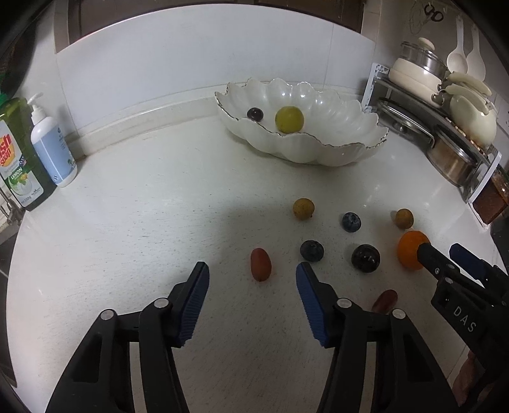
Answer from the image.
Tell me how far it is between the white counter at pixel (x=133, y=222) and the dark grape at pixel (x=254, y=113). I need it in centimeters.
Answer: 26.1 centimeters
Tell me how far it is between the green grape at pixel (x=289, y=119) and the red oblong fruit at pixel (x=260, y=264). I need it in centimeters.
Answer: 23.3 centimeters
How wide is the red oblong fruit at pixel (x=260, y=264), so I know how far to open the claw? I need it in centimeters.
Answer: 1.8 centimeters
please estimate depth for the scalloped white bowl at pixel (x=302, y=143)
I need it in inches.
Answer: 7.5 inches
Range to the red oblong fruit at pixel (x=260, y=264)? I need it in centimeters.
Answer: 15.8 centimeters
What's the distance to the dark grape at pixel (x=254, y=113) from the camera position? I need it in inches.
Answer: 12.2 inches
